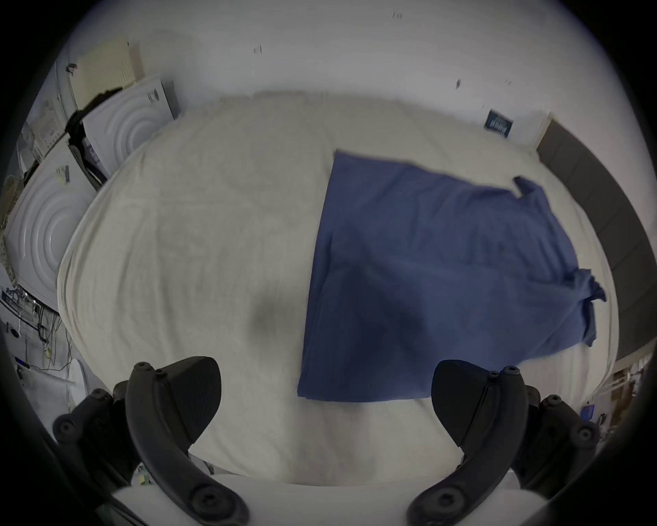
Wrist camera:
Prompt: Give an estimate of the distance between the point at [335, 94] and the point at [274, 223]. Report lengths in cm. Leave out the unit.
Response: 73.3

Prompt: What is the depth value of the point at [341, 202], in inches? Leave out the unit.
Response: 9.6

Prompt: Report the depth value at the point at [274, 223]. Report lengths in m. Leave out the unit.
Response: 0.230

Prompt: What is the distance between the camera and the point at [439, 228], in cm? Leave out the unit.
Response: 23.4

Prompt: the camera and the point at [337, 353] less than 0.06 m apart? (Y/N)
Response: N

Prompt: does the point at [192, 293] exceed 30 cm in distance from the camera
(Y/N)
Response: N

